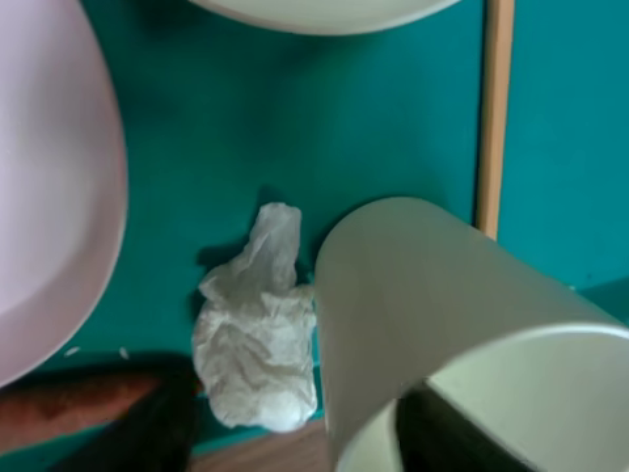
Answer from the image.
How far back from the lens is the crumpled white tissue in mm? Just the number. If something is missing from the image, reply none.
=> 149
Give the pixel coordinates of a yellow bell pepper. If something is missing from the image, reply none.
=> none
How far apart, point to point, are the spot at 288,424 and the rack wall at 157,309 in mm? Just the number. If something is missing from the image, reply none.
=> none
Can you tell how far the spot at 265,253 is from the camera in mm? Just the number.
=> 146
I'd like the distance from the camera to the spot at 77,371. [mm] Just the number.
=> 164
